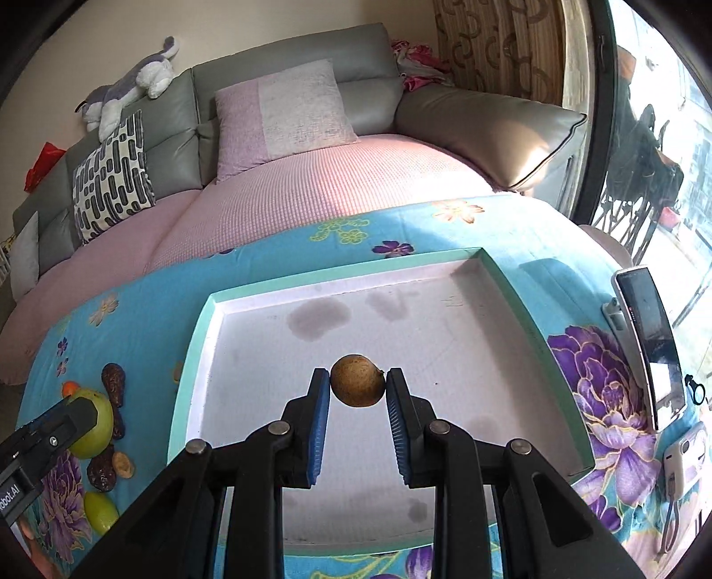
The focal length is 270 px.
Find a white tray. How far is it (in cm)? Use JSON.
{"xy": [443, 322], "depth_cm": 23.7}
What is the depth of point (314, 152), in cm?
61.4
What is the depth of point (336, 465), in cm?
16.7
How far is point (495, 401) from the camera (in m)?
0.18
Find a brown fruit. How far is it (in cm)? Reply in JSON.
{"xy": [357, 381], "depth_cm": 11.8}
